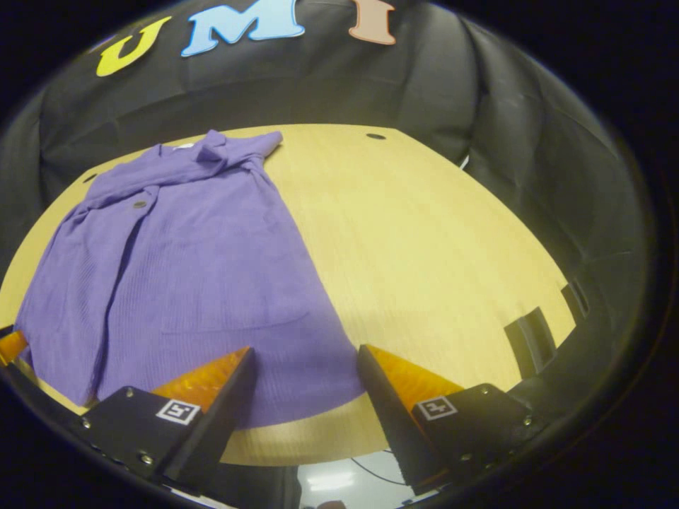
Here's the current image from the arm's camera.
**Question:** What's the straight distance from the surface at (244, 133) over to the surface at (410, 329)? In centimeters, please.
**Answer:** 64.2 centimeters

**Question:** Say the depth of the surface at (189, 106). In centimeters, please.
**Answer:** 41.4 centimeters

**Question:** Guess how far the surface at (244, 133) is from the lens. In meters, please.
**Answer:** 0.505 meters

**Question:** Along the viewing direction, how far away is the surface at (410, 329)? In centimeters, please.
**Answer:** 17.4 centimeters

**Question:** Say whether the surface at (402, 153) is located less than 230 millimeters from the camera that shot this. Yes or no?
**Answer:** No

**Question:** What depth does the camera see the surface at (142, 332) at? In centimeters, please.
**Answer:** 11.7 centimeters

